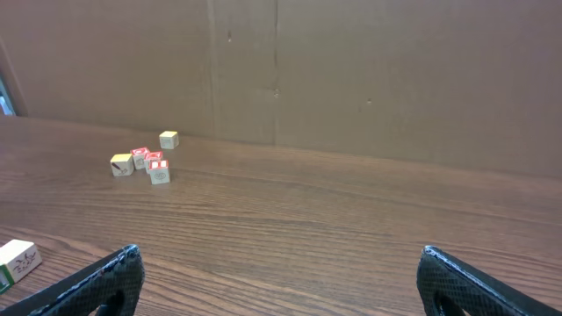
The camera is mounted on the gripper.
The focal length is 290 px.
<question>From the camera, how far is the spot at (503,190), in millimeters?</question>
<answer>Roughly 496mm from the viewpoint.</answer>
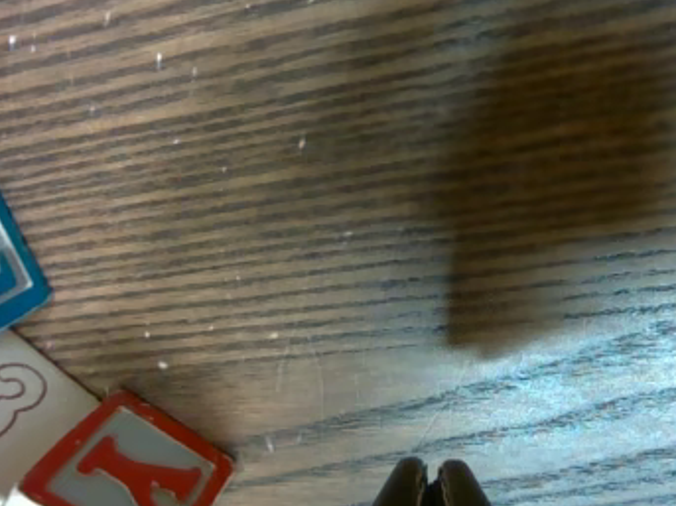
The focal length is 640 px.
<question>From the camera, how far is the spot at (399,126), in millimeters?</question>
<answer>Roughly 100mm from the viewpoint.</answer>
